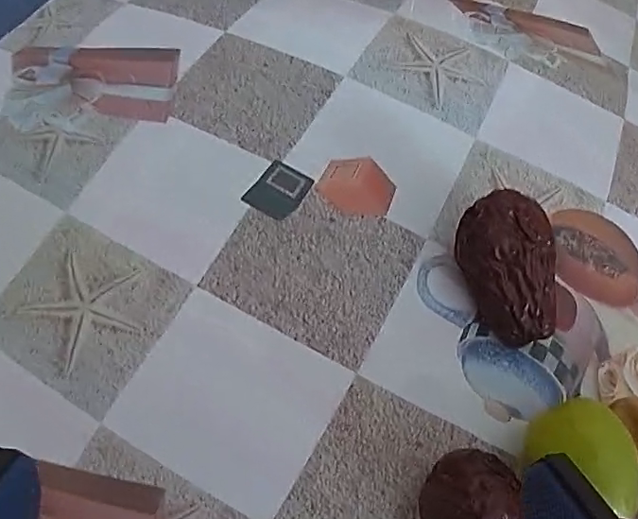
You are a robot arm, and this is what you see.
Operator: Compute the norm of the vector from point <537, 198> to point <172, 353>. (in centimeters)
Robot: 16.3 cm.
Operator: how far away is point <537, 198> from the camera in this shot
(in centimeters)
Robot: 23.9 cm.
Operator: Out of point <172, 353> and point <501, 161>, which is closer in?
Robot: Point <172, 353>.
